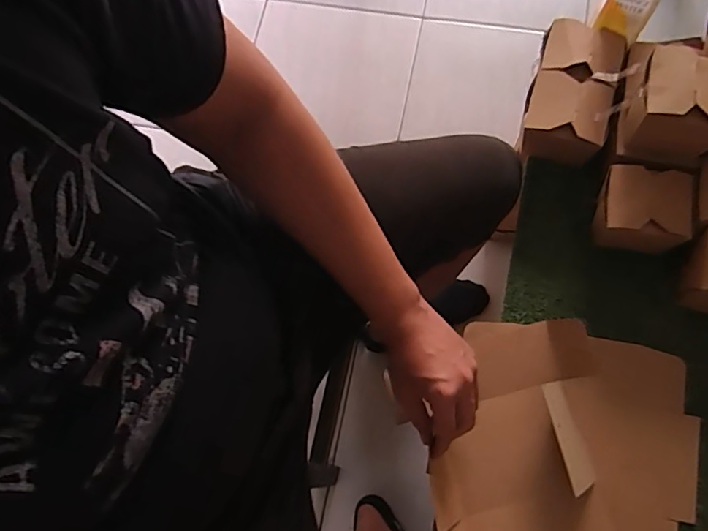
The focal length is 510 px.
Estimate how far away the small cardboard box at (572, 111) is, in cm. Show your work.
Edges: (568, 73), (550, 161)
Real size ≈ 11.3 cm
Size in pixels = √((568 - 550)² + (161 - 73)²) = 90 px
Distance = focal length × real size / size in pixels = 510 × 11.3 / 90 = 64.0 cm
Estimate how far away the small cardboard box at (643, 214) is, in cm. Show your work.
Edges: (593, 215), (694, 215)
Real size ≈ 12.3 cm
Size in pixels = 694 - 593 = 101 px
Distance = focal length × real size / size in pixels = 510 × 12.3 / 101 = 62.1 cm
